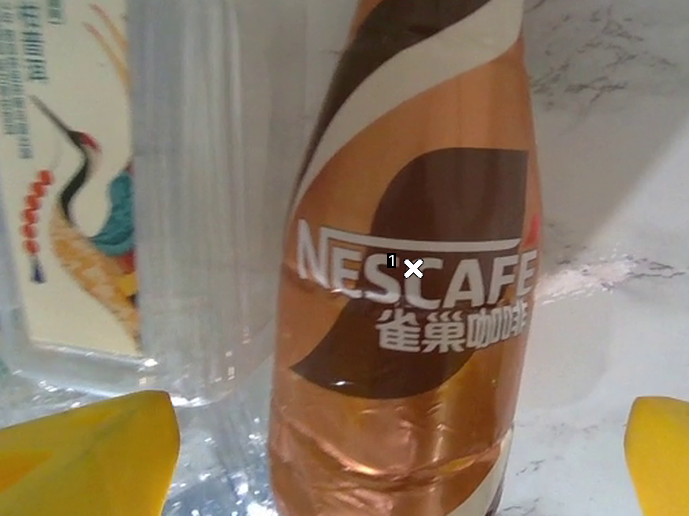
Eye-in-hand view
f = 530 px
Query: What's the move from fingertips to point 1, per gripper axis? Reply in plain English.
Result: Approximately 2 mm right, 24 mm up and 12 mm forward.
